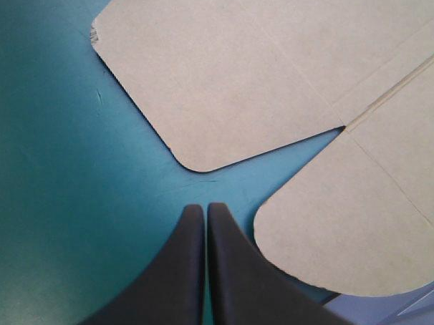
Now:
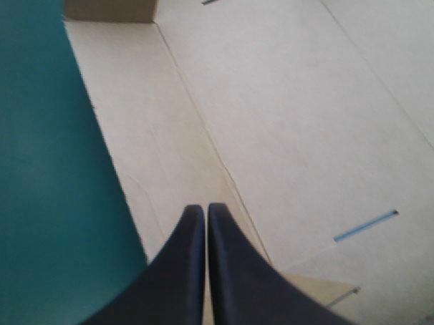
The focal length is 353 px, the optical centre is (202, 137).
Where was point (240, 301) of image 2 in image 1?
on the gripper
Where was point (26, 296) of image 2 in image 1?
out of view
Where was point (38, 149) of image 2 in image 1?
out of view
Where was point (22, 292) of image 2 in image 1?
out of view
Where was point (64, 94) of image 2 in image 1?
out of view
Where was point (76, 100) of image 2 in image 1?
out of view
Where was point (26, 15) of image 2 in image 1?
out of view
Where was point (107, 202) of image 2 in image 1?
out of view
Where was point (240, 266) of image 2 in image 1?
on the gripper
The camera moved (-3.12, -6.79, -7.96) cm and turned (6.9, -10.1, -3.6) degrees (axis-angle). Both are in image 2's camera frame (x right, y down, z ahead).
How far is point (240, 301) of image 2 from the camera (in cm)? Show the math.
In image 1: it moves with the camera, so can't triangulate
Estimated depth ≈ 6.5 cm
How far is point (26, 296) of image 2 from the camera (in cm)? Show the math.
In image 1: out of view, so can't triangulate
Estimated depth ≈ 30.1 cm
